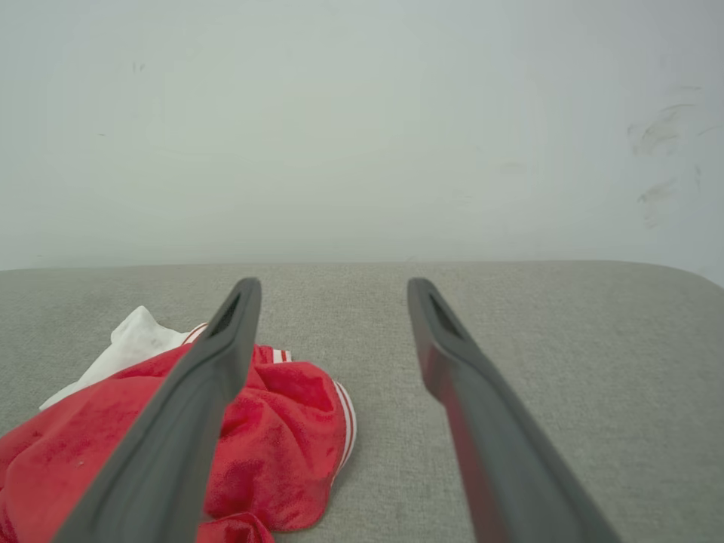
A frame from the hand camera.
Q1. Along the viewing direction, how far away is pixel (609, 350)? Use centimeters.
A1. 31.3cm

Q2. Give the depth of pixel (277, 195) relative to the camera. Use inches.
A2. 23.9in

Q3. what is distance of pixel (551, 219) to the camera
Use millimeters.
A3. 596mm

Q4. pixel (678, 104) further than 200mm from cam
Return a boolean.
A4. true

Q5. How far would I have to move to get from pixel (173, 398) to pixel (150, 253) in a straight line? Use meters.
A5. 0.729m

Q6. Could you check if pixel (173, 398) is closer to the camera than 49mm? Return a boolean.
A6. false

